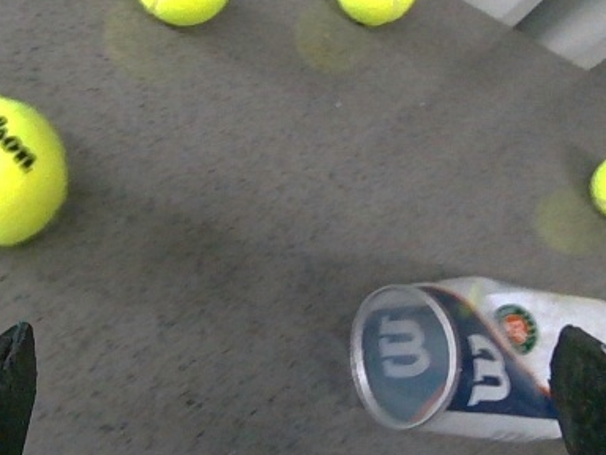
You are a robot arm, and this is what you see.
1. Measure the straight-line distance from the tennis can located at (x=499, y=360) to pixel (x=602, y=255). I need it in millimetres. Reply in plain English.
About 305 millimeters, straight-line.
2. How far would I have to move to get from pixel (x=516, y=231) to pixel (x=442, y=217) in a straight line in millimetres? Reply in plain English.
Around 83 millimeters.
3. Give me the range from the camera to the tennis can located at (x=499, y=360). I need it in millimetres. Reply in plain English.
Roughly 332 millimeters.
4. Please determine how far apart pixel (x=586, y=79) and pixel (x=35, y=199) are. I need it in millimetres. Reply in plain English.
roughly 681 millimeters
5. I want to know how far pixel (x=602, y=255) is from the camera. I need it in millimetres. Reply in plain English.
It's about 586 millimeters away.
